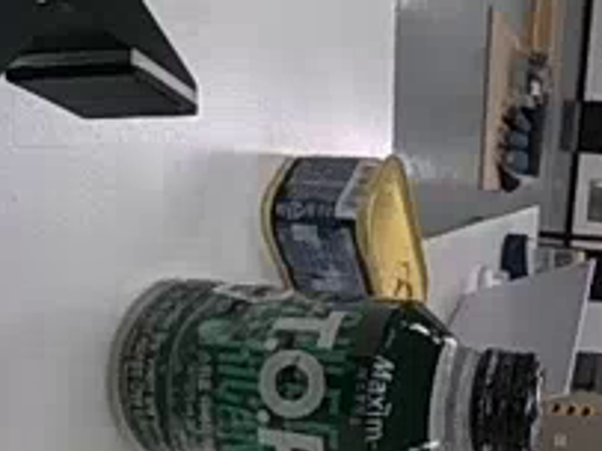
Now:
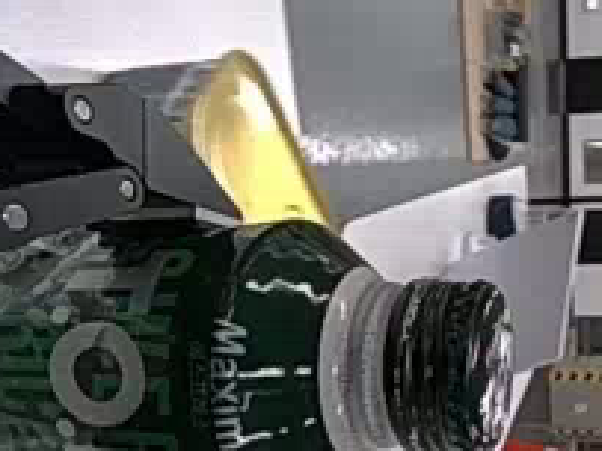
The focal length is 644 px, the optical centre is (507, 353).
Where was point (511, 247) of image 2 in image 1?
[524, 287]
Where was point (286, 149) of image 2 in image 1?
[406, 222]
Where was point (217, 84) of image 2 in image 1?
[381, 180]
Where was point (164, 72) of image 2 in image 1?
[340, 163]
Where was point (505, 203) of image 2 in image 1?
[520, 242]
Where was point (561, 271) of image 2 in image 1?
[571, 318]
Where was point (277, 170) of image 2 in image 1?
[399, 238]
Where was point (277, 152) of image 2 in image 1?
[401, 225]
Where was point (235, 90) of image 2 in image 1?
[388, 181]
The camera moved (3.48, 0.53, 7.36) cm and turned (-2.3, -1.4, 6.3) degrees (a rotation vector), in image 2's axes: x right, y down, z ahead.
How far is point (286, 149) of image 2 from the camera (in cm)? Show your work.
In image 1: (406, 222)
Lens distortion: small
Without the rotation = (406, 222) rotated by (2.3, 1.4, -6.3) degrees = (406, 207)
Shift in x = 406 - 286 = 120 px
Pixels from centre = 406 - 507 = -101 px
Depth = (focal length × move right - pixels from centre × move ahead) / shift = (644 × 3.48 - (-101) × 7.36) / 120 = (2241.12 - (-743.36)) / 120 = 2984.48 / 120 = 24.9 cm
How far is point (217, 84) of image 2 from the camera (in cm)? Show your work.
In image 1: (381, 180)
Lens distortion: small
Without the rotation = (381, 180) rotated by (2.3, 1.4, -6.3) degrees = (376, 167)
Shift in x = 376 - 217 = 159 px
Pixels from centre = 376 - 507 = -131 px
Depth = (focal length × move right - pixels from centre × move ahead) / shift = (644 × 3.48 - (-131) × 7.36) / 159 = (2241.12 - (-964.16)) / 159 = 3205.28 / 159 = 20.2 cm
